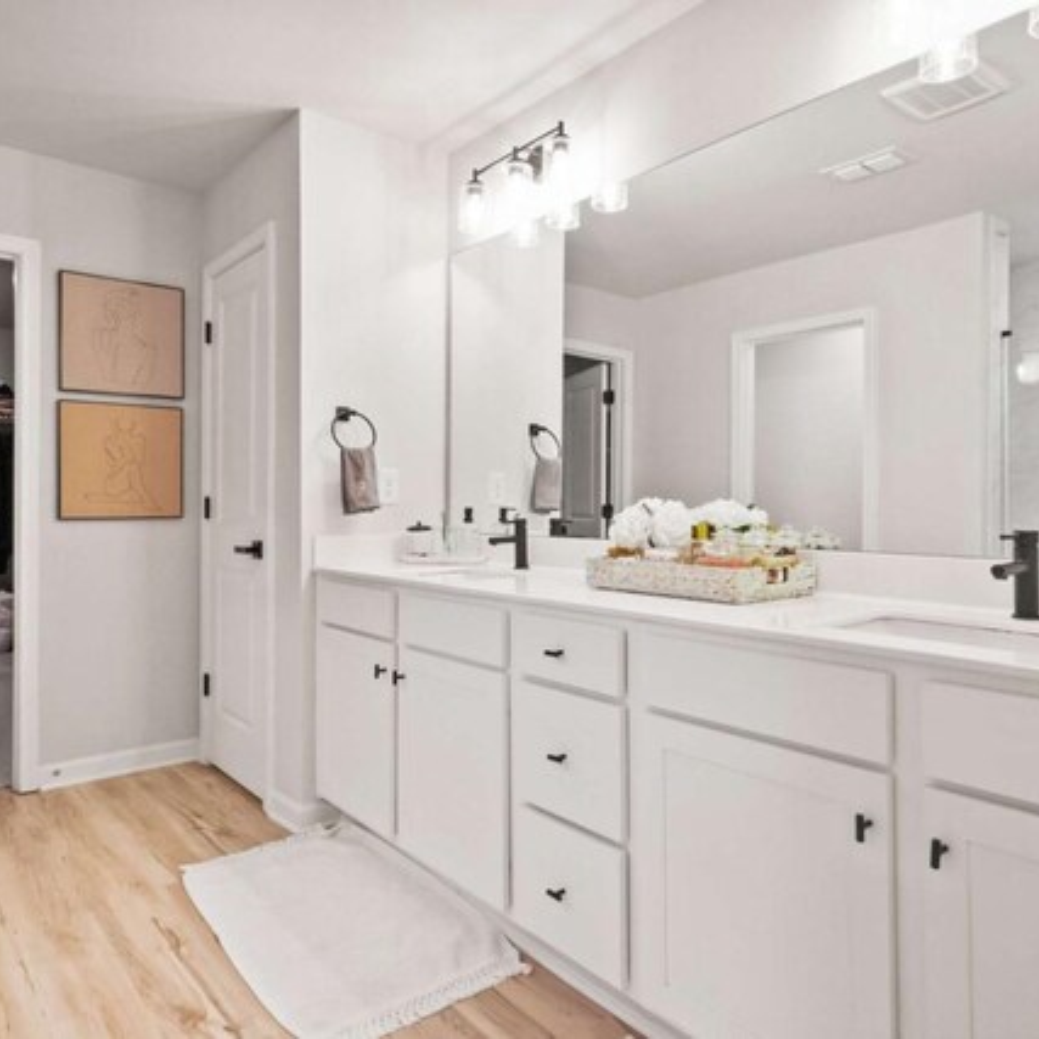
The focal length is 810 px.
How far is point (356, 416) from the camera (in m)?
2.787
